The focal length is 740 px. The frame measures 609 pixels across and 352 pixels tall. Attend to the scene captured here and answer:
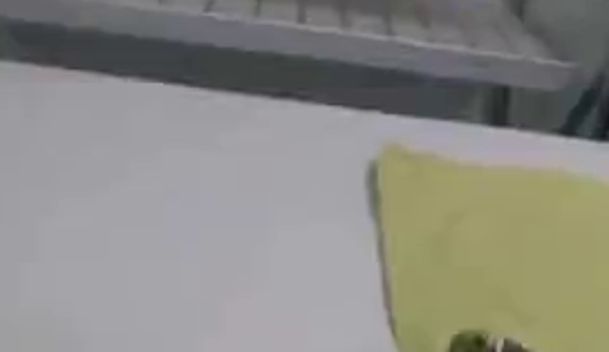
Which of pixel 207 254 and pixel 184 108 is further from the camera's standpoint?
pixel 184 108

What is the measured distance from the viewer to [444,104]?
1.34 meters

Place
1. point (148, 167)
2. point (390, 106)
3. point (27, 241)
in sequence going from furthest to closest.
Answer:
point (390, 106) → point (148, 167) → point (27, 241)

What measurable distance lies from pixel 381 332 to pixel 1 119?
250 mm

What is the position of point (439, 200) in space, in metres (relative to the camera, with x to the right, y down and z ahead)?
(0.072, 0.013, 0.385)

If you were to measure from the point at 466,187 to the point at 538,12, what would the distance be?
0.83 metres

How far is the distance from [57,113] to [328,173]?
0.15 meters

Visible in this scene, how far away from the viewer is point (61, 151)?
401 millimetres

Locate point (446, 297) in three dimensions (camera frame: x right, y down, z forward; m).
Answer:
(0.061, 0.052, 0.310)

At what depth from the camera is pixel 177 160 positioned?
16.00 inches

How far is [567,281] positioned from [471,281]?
1.89 inches

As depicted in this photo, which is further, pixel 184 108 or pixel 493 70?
pixel 493 70

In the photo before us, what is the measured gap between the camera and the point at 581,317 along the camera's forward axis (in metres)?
0.30

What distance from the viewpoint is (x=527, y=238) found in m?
0.36

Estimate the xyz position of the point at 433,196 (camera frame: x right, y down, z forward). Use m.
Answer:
(0.069, 0.011, 0.389)

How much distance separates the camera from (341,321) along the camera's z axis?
0.961 ft

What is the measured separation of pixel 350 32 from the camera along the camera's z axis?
0.95m

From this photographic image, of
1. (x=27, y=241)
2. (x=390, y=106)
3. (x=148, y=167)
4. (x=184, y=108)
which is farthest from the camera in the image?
(x=390, y=106)

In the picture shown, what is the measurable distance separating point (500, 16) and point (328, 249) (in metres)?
0.95

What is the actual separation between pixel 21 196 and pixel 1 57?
40.60 inches

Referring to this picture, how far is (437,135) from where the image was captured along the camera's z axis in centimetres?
47.4

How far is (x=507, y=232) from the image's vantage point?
364mm

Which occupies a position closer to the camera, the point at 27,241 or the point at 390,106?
the point at 27,241
